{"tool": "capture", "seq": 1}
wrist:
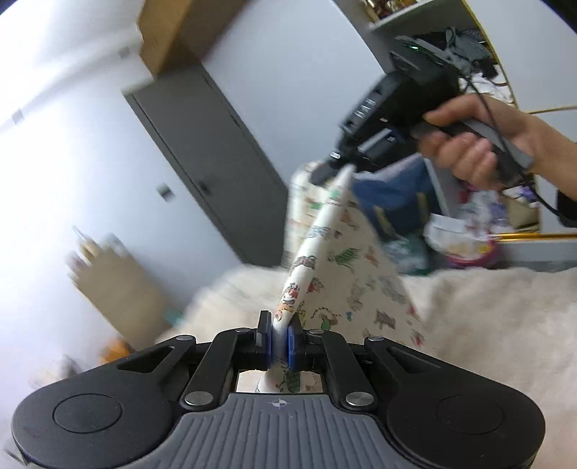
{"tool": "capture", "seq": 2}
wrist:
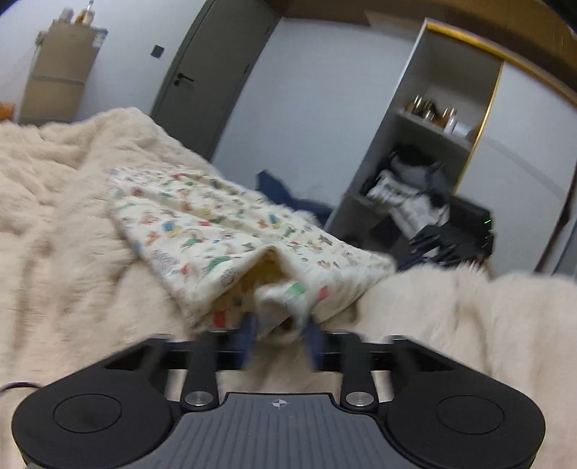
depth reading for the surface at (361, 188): 156 centimeters
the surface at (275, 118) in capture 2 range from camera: 231 centimeters
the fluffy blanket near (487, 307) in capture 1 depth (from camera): 37 centimeters
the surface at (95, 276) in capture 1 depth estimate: 135 centimeters
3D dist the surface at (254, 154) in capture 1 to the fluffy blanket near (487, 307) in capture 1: 252 centimeters
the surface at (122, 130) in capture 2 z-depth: 60 centimeters
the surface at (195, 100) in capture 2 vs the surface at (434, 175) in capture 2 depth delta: 77 centimeters
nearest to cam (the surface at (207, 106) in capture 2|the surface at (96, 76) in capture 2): the surface at (96, 76) in capture 2
